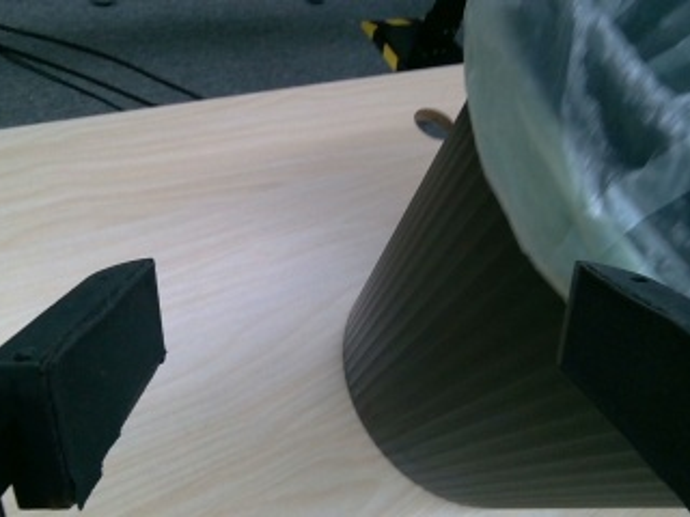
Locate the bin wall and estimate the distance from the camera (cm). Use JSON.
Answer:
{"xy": [464, 356], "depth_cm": 20.2}

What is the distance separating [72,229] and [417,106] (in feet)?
1.235

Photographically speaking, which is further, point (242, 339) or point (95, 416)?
point (242, 339)

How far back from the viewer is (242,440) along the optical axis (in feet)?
0.962

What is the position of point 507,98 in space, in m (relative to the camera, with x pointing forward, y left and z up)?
(0.129, -0.044, 0.044)

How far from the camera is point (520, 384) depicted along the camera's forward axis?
18.3cm

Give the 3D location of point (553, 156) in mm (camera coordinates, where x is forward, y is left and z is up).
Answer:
(117, -51, 25)

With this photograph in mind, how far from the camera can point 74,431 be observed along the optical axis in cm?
6.3

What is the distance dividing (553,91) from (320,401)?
0.256 metres

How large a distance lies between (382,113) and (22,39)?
1.271 m

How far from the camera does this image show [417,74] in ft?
1.858

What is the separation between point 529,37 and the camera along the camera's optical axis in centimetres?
12.4

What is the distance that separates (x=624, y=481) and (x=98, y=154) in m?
0.403

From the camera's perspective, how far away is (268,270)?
0.363 metres

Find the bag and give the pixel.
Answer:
(639, 138)

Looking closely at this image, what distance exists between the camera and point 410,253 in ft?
0.737

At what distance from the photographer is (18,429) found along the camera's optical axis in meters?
0.059

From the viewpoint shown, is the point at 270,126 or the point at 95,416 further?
the point at 270,126

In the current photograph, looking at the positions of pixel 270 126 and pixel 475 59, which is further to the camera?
pixel 270 126
